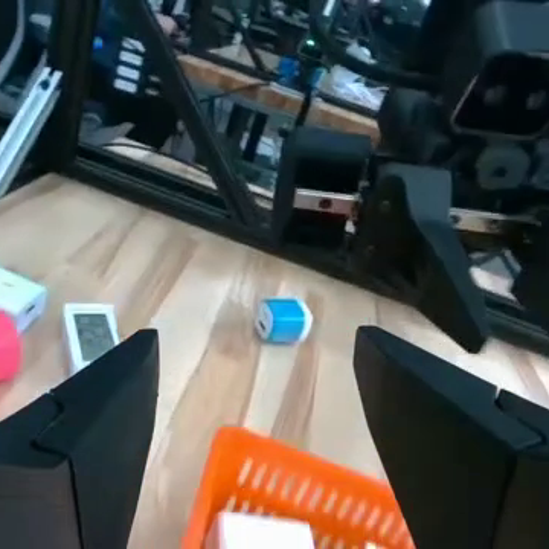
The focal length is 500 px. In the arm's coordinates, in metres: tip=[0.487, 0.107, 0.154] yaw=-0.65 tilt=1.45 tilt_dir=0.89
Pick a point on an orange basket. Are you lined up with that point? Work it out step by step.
Orange basket: at (266, 479)
Going straight down, the gripper lands: below the picture
Offset right in the picture ≈ 0.042 m
Offset up in the picture ≈ 0.075 m
Picture right, in the arm's axes = (cos(yaw), sin(yaw)) = (cos(-0.65), sin(-0.65)) = (0.796, -0.605)
Picture up, in the arm's axes = (-sin(yaw), cos(yaw)) = (0.605, 0.796)
Move = offset right · picture right + offset up · picture up = 0.042 · (0.796, -0.605) + 0.075 · (0.605, 0.796) = (0.079, 0.034) m
Target = tip + move = (0.487, 0.107) + (0.079, 0.034) = (0.566, 0.141) m
Length of the move = √(0.079² + 0.034²) = 0.086 m
Lined up (within 0.02 m)? 0.086 ≥ 0.02, so no
